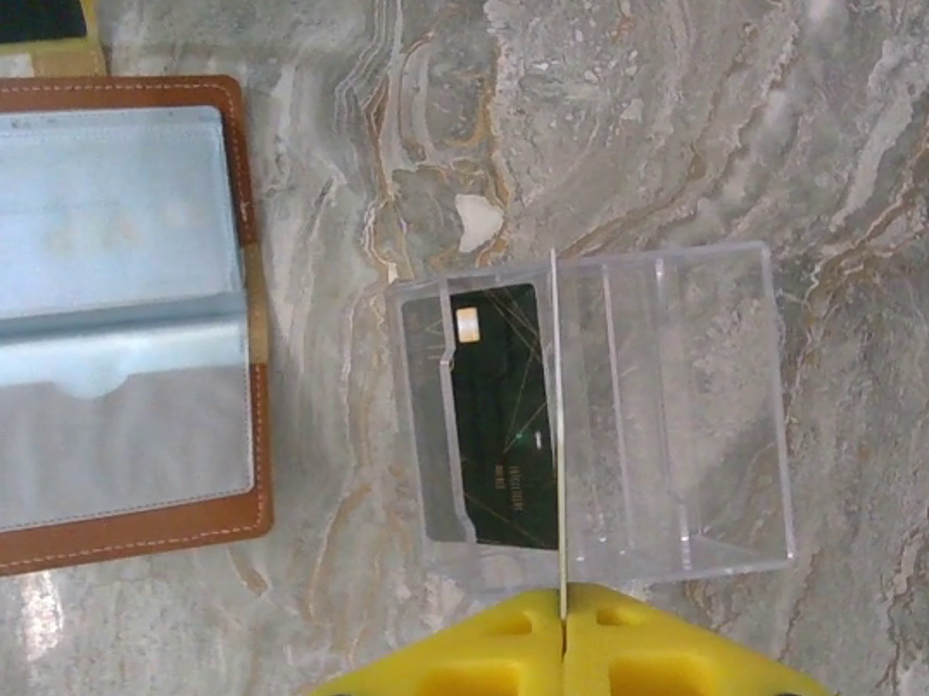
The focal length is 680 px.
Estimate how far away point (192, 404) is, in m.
0.214
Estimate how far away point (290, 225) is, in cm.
23.7
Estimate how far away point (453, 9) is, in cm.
24.7
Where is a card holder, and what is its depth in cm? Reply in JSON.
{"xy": [133, 442], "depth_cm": 20.7}
